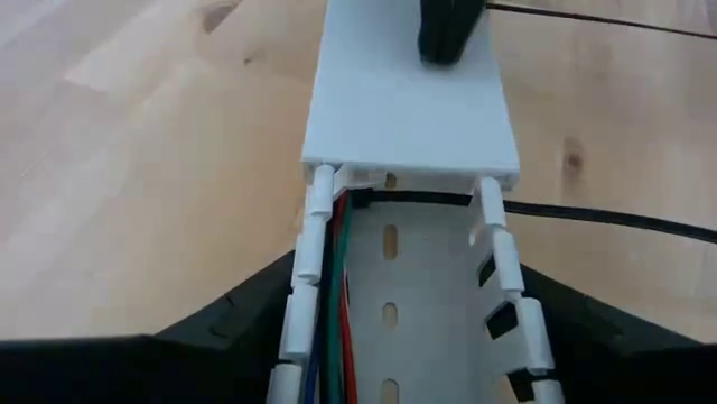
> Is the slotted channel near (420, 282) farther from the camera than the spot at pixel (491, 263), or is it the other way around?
The slotted channel near (420, 282) is further.
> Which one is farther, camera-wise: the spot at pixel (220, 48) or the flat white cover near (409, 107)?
It would be the spot at pixel (220, 48).
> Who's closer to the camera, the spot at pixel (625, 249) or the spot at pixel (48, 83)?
Should be the spot at pixel (625, 249).
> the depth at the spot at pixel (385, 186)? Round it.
Maybe 10 cm.
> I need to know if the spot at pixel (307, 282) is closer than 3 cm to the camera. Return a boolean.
False
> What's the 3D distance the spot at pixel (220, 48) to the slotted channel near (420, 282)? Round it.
I get 15 cm.
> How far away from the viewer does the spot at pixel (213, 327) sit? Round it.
It's roughly 6 cm from the lens.
